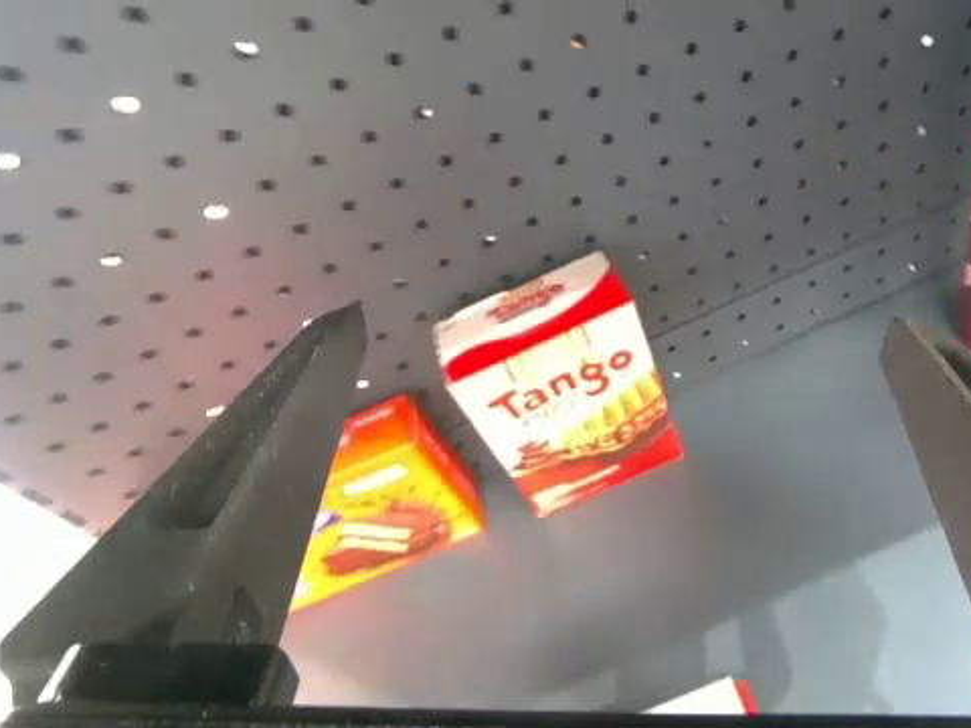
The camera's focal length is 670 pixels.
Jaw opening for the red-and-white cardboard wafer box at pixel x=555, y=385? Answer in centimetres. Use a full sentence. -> Measured across, the red-and-white cardboard wafer box at pixel x=555, y=385 comes to 8.8 cm.
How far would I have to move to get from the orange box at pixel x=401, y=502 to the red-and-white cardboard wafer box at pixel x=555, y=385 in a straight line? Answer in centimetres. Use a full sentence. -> The Euclidean distance from the orange box at pixel x=401, y=502 to the red-and-white cardboard wafer box at pixel x=555, y=385 measures 10.5 cm.
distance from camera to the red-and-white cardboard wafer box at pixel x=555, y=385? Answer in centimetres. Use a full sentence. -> The camera depth at the red-and-white cardboard wafer box at pixel x=555, y=385 is 30.8 cm.
